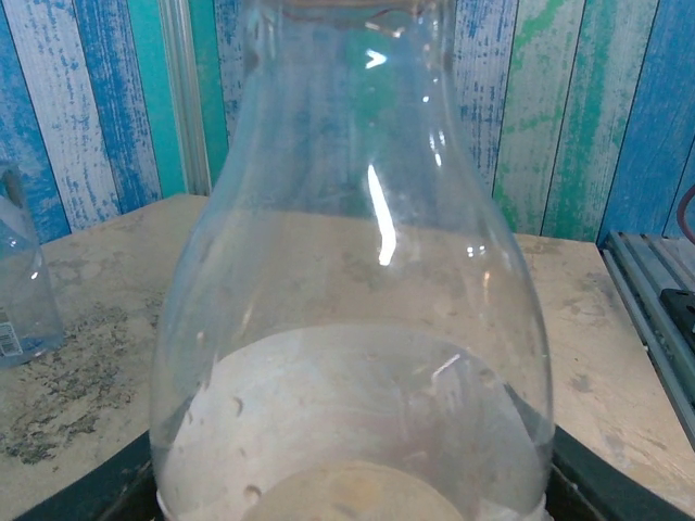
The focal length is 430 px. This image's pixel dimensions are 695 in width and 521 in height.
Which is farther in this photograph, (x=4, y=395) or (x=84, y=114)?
(x=84, y=114)

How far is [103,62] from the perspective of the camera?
63.3 cm

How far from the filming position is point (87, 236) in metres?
0.598

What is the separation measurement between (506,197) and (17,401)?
2.086 ft

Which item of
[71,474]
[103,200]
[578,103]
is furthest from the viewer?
[103,200]

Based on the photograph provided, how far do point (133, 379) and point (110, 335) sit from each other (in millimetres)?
75

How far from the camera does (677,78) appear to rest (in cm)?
53.1

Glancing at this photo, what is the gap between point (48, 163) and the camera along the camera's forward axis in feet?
1.891

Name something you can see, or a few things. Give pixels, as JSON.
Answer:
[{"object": "bottle", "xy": [358, 272]}]

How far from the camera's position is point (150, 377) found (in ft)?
1.066

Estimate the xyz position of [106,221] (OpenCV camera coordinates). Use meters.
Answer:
(-0.375, -0.061, 0.650)

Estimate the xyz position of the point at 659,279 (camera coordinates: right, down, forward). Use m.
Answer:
(0.360, 0.021, 0.487)

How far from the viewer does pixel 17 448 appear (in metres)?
0.261

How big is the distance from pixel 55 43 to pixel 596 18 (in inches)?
28.02

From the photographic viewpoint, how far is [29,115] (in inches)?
21.52

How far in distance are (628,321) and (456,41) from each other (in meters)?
0.431

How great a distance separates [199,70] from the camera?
0.765 meters

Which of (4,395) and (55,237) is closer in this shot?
(4,395)
